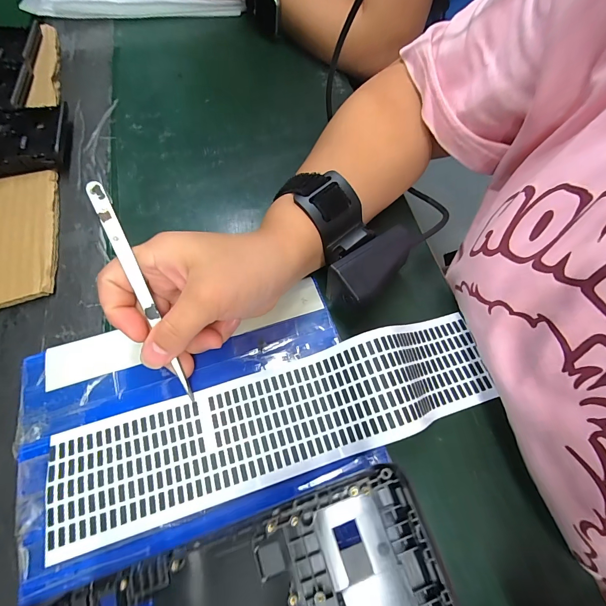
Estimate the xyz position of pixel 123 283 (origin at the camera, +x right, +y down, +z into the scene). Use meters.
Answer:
(-0.101, -0.011, 0.186)

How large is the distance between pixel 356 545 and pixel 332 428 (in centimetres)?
7.5

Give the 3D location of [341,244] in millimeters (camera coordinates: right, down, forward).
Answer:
(27, -40, 226)

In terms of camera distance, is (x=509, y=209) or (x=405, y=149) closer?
(x=509, y=209)

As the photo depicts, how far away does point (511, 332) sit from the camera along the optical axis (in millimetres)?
188

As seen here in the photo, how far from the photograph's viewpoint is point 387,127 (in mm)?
241

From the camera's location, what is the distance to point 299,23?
0.382 meters

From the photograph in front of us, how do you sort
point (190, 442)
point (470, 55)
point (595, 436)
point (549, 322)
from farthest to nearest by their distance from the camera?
point (470, 55) > point (190, 442) > point (549, 322) > point (595, 436)

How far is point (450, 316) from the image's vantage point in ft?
0.826

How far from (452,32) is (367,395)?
0.259 m

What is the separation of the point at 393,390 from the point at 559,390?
8.2 cm

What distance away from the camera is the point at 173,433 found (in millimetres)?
199

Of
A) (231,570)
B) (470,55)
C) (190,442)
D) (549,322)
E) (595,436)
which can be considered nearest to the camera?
(231,570)

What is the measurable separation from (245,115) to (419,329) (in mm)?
285

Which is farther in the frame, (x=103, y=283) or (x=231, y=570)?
(x=103, y=283)

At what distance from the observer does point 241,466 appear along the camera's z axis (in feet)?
0.631

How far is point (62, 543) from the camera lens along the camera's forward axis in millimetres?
172

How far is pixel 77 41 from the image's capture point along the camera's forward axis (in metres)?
0.397

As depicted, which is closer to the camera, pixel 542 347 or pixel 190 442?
pixel 542 347

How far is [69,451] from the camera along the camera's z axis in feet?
0.631

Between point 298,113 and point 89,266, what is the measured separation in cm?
25.4

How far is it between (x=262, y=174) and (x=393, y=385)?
0.733 ft

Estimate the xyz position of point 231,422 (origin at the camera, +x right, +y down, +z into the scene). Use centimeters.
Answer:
(-4.4, 7.3, 20.3)
